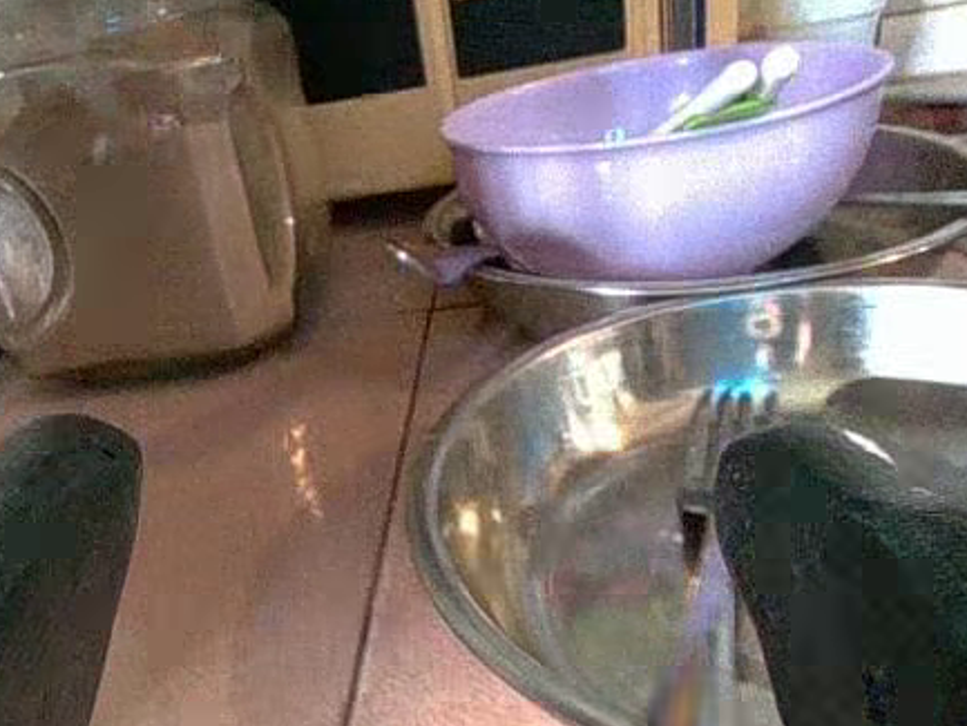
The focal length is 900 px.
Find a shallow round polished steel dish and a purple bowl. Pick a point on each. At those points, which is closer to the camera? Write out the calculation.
Shallow round polished steel dish: at (548, 476), depth ~ 21.7 cm
Purple bowl: at (686, 204), depth ~ 25.9 cm
Comparison: 21.7 < 25.9
Closer to the camera: shallow round polished steel dish
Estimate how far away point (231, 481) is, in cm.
26.4
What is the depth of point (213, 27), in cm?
28.3
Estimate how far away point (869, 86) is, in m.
0.256
